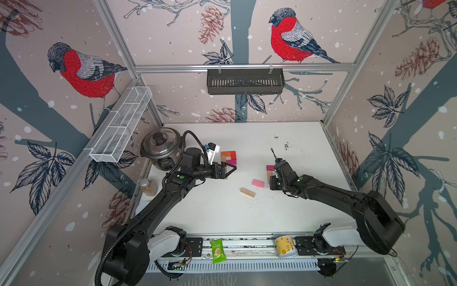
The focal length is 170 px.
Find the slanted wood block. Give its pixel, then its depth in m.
(244, 191), 0.907 m
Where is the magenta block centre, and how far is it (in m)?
(234, 162), 1.015 m
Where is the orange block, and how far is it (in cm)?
(226, 154), 105.8 cm
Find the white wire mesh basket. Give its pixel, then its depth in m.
(109, 146), 0.716 m
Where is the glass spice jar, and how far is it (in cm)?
(148, 187), 84.4 cm
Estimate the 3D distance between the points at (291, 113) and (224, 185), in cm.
69.7
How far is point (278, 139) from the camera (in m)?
1.142
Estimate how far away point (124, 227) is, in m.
0.422
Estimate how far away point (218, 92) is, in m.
0.932
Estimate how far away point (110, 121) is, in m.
0.743
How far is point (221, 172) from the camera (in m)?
0.682
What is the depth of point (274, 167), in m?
0.724
